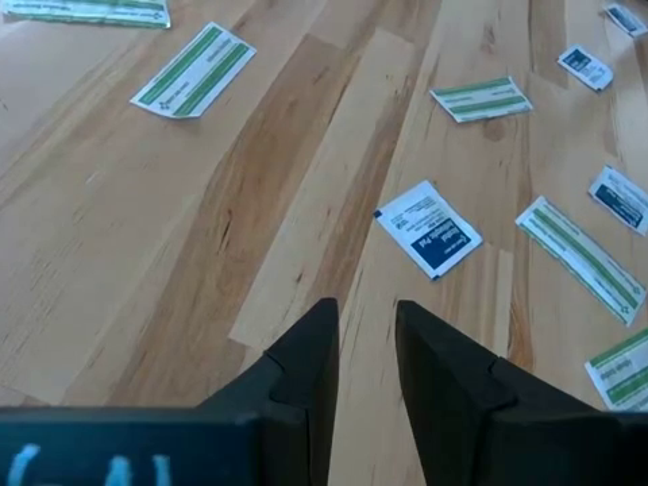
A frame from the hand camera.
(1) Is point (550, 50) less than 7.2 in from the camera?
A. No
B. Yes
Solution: A
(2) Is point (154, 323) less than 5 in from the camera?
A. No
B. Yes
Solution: A
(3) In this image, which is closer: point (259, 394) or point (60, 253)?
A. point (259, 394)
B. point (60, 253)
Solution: A
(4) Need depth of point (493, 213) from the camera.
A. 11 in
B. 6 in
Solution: A
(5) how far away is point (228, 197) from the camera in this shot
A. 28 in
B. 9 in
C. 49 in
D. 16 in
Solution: B
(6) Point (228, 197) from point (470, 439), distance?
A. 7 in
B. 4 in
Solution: A
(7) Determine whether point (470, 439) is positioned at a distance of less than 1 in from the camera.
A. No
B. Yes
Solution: A
